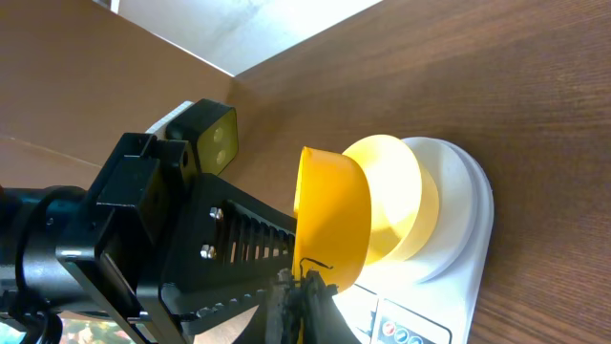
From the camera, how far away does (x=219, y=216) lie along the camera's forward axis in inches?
5.70

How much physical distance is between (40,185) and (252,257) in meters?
0.881

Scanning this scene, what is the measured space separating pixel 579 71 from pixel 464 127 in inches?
3.71

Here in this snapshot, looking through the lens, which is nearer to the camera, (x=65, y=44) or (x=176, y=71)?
(x=65, y=44)

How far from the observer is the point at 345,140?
455mm

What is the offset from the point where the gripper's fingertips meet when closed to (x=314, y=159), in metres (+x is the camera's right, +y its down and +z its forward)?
(0.005, -0.040, 0.027)

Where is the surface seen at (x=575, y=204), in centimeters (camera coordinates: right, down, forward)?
(19.6, 2.3, 22.1)

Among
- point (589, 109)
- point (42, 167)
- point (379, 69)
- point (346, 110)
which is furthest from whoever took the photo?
point (42, 167)

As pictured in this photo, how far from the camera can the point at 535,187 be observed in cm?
24.5

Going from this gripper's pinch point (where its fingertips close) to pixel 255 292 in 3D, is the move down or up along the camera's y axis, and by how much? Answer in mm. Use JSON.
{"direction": "down", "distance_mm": 20}

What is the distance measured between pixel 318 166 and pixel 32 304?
0.132 meters

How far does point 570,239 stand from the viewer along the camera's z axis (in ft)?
0.712

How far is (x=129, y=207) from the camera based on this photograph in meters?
0.110

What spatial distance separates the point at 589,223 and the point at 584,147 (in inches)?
2.25

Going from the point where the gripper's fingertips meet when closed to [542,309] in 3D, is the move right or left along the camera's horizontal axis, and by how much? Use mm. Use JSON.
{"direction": "right", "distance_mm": 169}

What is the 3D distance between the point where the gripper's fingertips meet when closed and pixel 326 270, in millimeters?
16

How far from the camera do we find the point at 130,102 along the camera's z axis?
0.862 metres

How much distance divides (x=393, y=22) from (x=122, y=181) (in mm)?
458

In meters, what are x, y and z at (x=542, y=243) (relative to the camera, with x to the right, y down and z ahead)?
(0.179, 0.053, 0.228)

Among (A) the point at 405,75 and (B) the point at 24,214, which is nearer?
(B) the point at 24,214

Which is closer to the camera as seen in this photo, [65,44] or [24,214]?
[24,214]

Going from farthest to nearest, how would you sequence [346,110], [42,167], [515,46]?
1. [42,167]
2. [346,110]
3. [515,46]

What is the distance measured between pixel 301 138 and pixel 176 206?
42.4 centimetres

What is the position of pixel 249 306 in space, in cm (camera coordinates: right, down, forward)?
(-2.5, 6.4, 14.6)

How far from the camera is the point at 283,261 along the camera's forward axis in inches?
5.68

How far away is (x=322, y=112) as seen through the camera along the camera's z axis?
52.8cm

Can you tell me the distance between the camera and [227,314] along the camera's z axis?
0.143m
